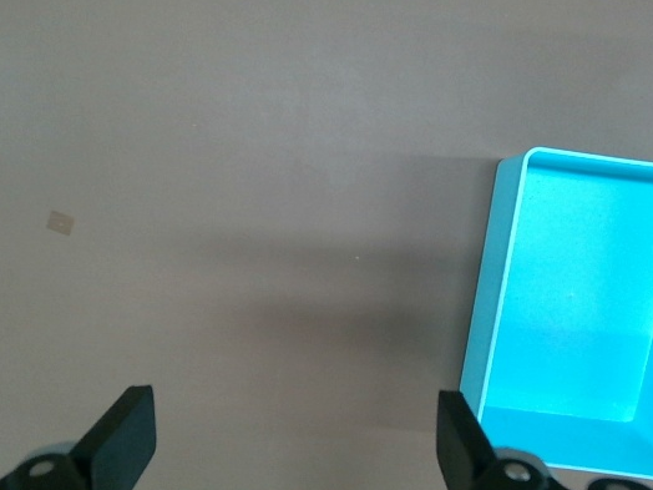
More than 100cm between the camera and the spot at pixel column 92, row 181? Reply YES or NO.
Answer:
NO.
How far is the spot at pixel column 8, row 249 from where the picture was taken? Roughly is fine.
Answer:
Approximately 58cm.
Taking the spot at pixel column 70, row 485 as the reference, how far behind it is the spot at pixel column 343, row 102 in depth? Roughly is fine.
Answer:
Approximately 44cm.
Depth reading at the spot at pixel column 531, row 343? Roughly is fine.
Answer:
Approximately 58cm.
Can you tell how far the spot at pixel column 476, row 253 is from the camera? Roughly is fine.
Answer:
Approximately 57cm.
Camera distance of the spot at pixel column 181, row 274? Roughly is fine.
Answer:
Approximately 58cm.
